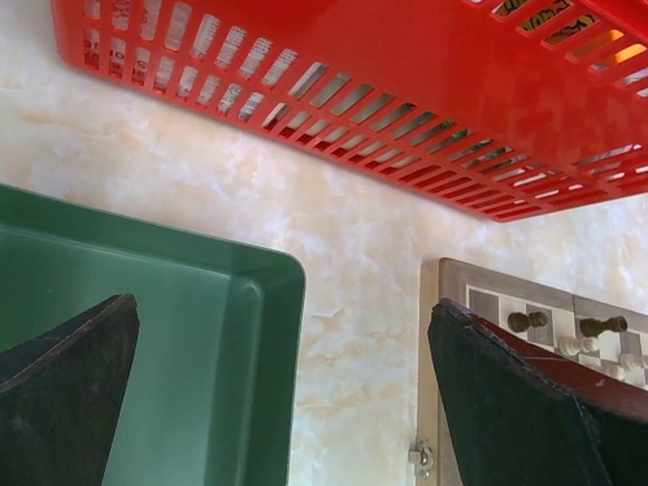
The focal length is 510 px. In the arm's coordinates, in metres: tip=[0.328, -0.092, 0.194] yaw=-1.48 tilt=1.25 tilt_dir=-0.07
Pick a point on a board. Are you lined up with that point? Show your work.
Board: pixel (491, 294)
Going straight down, the gripper lands at: (153, 369)
Gap right in the image ≈ 0.251 m
Gap up in the image ≈ 0.067 m
Image right, in the arm's axes = (cos(yaw), sin(yaw)) = (cos(-1.48), sin(-1.48)) = (0.091, -0.996)
Image up, in the arm's axes = (-sin(yaw), cos(yaw)) = (0.996, 0.091)
Move = gap right * image right + gap up * image up = 0.251 * (0.091, -0.996) + 0.067 * (0.996, 0.091) = (0.090, -0.244) m
Target = tip + move = (0.328, -0.092) + (0.090, -0.244) = (0.418, -0.336) m
Distance to move = sqrt(0.090^2 + (-0.244)^2) = 0.260 m
Lined up (within 0.02 m)? 0.260 >= 0.02, so no
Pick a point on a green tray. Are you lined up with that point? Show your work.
Green tray: pixel (196, 472)
Going straight down, the gripper lands at: (153, 369)
Gap right in the image ≈ 0.030 m
Gap up in the image ≈ -0.057 m
Image right, in the arm's axes = (cos(yaw), sin(yaw)) = (cos(-1.48), sin(-1.48)) = (0.091, -0.996)
Image up, in the arm's axes = (-sin(yaw), cos(yaw)) = (0.996, 0.091)
Move = gap right * image right + gap up * image up = 0.030 * (0.091, -0.996) + (-0.057) * (0.996, 0.091) = (-0.054, -0.035) m
Target = tip + move = (0.328, -0.092) + (-0.054, -0.035) = (0.274, -0.127) m
Distance to move = sqrt((-0.054)^2 + (-0.035)^2) = 0.064 m
Lined up (within 0.02 m)? 0.064 >= 0.02, so no
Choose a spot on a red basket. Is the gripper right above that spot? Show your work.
Red basket: pixel (331, 44)
Going straight down, the gripper lands at: (153, 369)
Gap right in the image ≈ 0.049 m
Gap up in the image ≈ 0.149 m
Image right, in the arm's axes = (cos(yaw), sin(yaw)) = (cos(-1.48), sin(-1.48)) = (0.091, -0.996)
Image up, in the arm's axes = (-sin(yaw), cos(yaw)) = (0.996, 0.091)
Move = gap right * image right + gap up * image up = 0.049 * (0.091, -0.996) + 0.149 * (0.996, 0.091) = (0.153, -0.035) m
Target = tip + move = (0.328, -0.092) + (0.153, -0.035) = (0.481, -0.127) m
Distance to move = sqrt(0.153^2 + (-0.035)^2) = 0.157 m
Lined up (within 0.02 m)? 0.157 >= 0.02, so no
